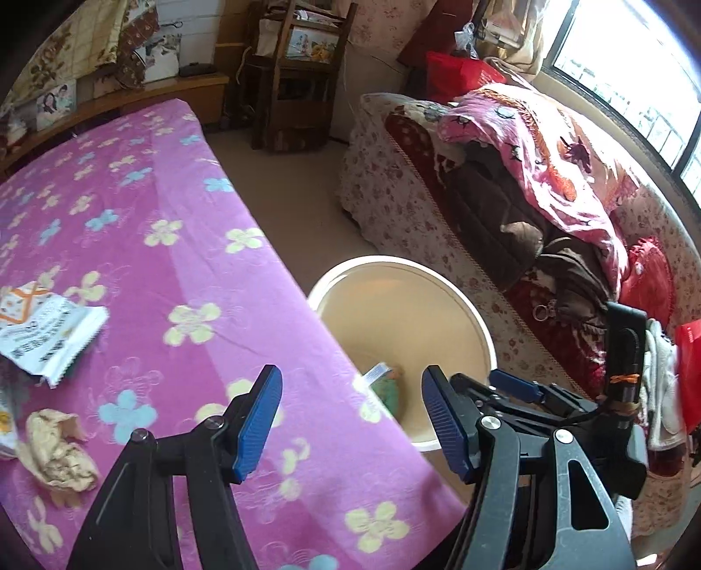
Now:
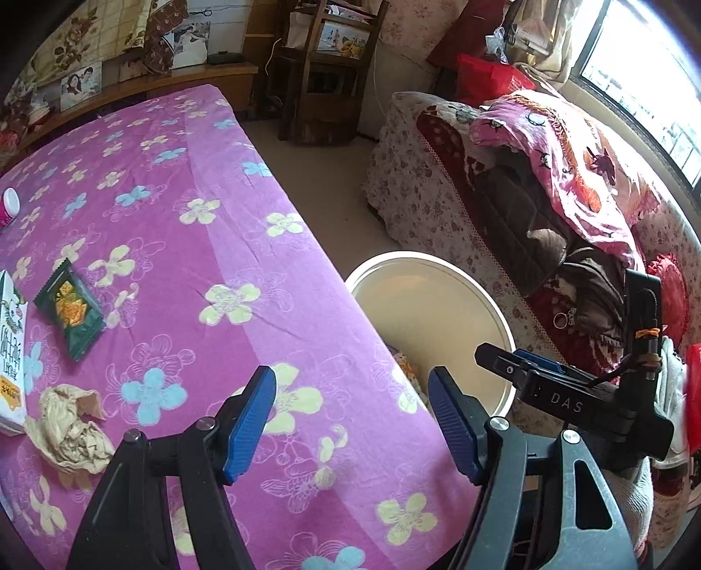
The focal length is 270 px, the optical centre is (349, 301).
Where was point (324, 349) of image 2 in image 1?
[283, 364]
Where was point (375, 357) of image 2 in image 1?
[334, 368]
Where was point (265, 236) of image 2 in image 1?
[224, 253]
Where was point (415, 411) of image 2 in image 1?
[378, 421]
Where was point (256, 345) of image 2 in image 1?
[218, 363]
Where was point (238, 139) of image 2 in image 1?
[202, 155]
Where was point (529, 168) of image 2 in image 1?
[500, 161]
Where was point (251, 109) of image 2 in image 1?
[224, 119]
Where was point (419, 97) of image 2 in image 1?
[387, 97]
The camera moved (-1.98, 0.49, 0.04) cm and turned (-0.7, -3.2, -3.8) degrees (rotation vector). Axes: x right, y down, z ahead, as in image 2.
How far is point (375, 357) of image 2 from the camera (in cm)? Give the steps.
In image 1: (334, 368)
Lens distortion: small
Corrected for the turn = (334, 368) rotated by (0.7, 3.2, 3.8) degrees = (345, 364)
Parallax in x = 345 - 375 = -30 px
Pixels from centre = 345 - 349 = -4 px
Depth = (focal length × move right - pixels from centre × move ahead) / parallax = (270 × (-1.98) - (-4) × 0.04) / (-30) = (-534.6 - (-0.16)) / (-30) = -534.44 / (-30) = 17.8 cm
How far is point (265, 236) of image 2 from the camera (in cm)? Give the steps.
In image 1: (224, 253)
Lens distortion: too large to triangulate
Depth ≈ 20.9 cm
